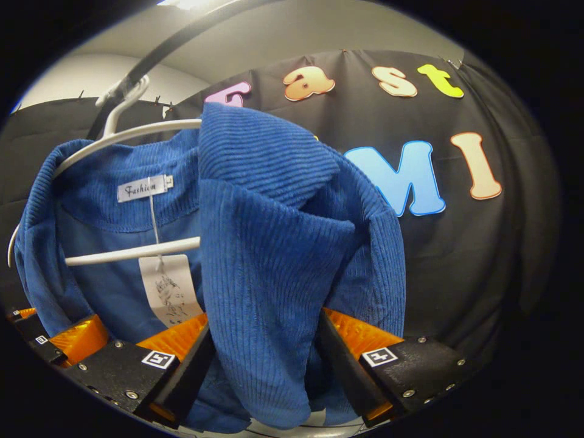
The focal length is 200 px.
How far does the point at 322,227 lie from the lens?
0.104 meters

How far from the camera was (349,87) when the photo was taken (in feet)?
2.068

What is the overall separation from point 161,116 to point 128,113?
253 mm

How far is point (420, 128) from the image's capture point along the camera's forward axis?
0.564 metres

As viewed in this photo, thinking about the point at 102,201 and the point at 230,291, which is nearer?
the point at 230,291

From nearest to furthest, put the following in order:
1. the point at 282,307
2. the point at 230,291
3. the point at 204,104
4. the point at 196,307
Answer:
1. the point at 230,291
2. the point at 282,307
3. the point at 196,307
4. the point at 204,104

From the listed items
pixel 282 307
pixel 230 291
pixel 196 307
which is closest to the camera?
pixel 230 291

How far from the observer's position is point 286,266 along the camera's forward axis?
10.2cm

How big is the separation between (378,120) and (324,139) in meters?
0.243

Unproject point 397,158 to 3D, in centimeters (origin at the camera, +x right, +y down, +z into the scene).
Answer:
(39.6, -25.2, 61.4)

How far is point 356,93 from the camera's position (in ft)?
2.050

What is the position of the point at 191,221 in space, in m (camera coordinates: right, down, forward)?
(-0.072, 0.002, 0.127)

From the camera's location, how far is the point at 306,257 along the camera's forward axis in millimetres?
106

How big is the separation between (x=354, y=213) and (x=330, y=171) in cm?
3.7

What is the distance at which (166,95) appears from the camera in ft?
4.962

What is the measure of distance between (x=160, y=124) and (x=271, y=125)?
0.266 ft

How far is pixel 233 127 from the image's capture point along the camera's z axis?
0.095 m

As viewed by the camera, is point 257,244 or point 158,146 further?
point 158,146

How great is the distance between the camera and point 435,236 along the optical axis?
23.02 inches

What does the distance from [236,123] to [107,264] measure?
16.9 centimetres

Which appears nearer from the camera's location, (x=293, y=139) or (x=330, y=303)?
(x=293, y=139)

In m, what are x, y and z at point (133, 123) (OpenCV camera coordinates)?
(-0.893, -0.651, 0.712)
